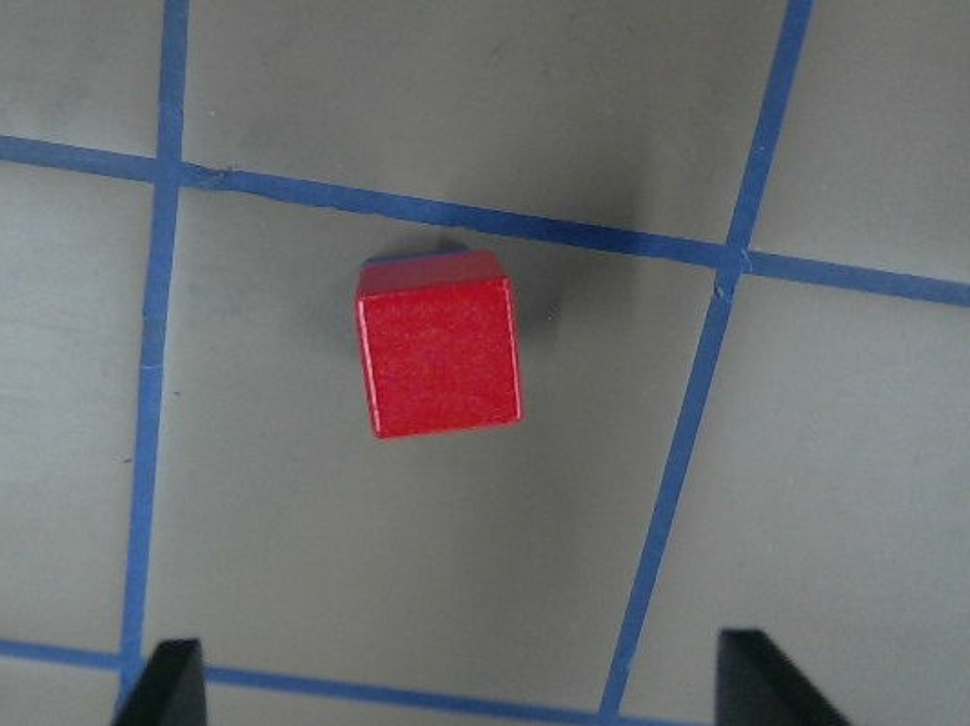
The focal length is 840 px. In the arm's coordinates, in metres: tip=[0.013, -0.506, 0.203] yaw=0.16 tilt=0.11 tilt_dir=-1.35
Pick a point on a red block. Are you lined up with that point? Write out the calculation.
Red block: at (435, 313)
Where the gripper would land: (416, 374)
Error right in the image: about 0.003 m
Error up in the image: about 0.045 m
Image right, in the arm's axes = (cos(yaw), sin(yaw)) = (cos(0.16), sin(0.16)) = (0.987, 0.159)
Image up, in the arm's axes = (-sin(yaw), cos(yaw)) = (-0.159, 0.987)
Move = error right * image right + error up * image up = 0.003 * (0.987, 0.159) + 0.045 * (-0.159, 0.987) = (-0.004, 0.045) m
New position = tip + move = (0.013, -0.506) + (-0.004, 0.045) = (0.009, -0.461) m
Length of the move = sqrt((-0.004)^2 + 0.045^2) = 0.045 m
Lined up (within 0.02 m)? 0.045 >= 0.02, so no
